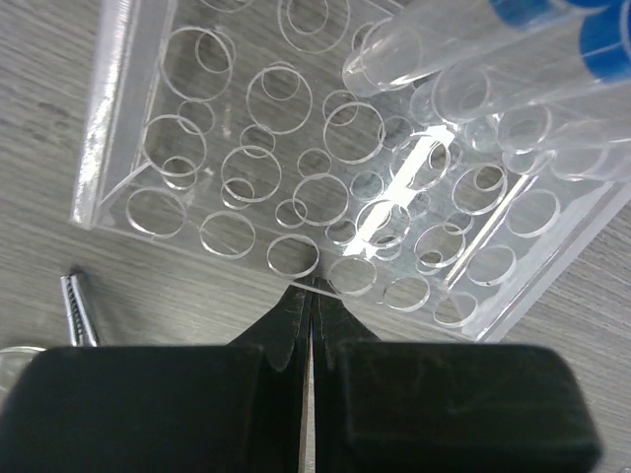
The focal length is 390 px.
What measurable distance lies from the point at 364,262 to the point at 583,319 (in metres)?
0.113

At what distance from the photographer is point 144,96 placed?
4.48 inches

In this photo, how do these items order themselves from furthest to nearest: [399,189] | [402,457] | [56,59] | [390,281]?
1. [390,281]
2. [399,189]
3. [56,59]
4. [402,457]

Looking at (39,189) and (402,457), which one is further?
(39,189)

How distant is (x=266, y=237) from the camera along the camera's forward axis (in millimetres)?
143

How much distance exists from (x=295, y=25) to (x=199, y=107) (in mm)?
37

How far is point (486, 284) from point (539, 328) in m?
0.043

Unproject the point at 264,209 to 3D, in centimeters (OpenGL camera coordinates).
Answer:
(-1.8, 1.0, -13.7)

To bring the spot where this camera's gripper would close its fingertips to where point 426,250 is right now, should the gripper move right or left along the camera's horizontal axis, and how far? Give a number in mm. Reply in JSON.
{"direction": "right", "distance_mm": 46}

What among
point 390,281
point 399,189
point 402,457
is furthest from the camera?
point 390,281

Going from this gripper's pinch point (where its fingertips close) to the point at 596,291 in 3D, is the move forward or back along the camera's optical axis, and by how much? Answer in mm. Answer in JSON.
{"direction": "forward", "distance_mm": 20}

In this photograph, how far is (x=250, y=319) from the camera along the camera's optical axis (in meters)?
0.164

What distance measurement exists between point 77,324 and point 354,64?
13.5 cm

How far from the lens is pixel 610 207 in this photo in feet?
0.483

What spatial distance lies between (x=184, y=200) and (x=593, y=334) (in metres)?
0.196

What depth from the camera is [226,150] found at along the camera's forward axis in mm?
124

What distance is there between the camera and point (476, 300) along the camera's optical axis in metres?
0.169

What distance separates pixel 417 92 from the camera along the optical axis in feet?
0.391

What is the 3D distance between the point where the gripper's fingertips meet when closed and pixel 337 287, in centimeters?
1.5

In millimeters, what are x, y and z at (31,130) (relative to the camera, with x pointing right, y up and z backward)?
(-87, 33, -117)

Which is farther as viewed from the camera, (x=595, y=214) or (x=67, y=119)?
(x=595, y=214)

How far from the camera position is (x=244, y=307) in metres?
0.160

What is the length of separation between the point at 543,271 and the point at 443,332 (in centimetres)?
5.0

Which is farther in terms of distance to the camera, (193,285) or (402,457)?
(193,285)

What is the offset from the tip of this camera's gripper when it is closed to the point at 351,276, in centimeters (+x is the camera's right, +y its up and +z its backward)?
(1.7, 0.1, -0.6)

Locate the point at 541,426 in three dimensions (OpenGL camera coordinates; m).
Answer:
(0.018, -0.015, -0.031)

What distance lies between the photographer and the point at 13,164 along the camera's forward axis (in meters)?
0.122
